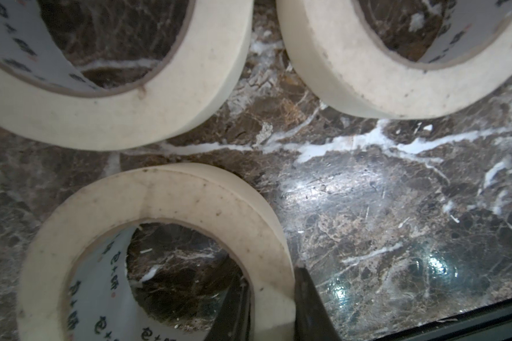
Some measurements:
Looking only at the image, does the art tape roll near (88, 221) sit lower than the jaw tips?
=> No.
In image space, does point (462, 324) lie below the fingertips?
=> Yes.
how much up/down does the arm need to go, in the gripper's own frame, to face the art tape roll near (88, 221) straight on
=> Around 3.8 centimeters up, I think.
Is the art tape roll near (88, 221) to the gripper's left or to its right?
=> I'm going with left.
